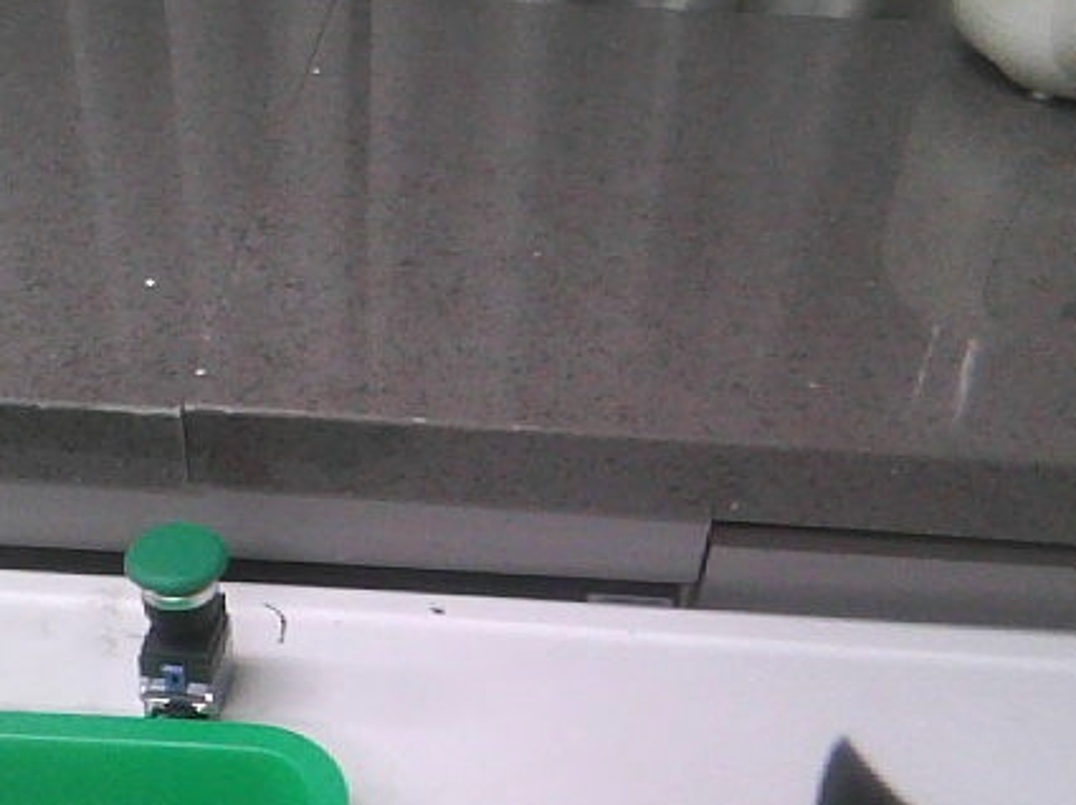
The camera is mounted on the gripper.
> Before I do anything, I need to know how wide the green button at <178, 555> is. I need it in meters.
About 0.037 m
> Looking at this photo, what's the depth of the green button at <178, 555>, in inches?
About 18.3 in
